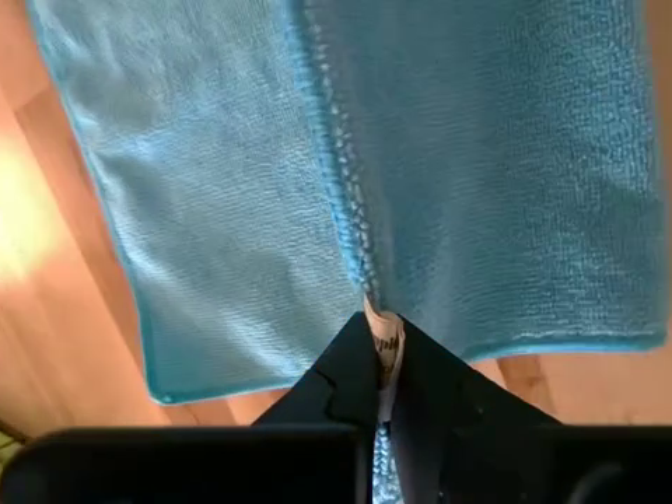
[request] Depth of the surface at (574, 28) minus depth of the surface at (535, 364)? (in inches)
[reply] -1.3
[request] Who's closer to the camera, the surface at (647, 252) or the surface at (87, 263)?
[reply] surface at (647, 252)
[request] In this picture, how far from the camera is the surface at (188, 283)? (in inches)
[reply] 8.5
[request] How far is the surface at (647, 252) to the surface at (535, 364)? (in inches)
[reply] 2.3
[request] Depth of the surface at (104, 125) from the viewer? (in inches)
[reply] 8.1
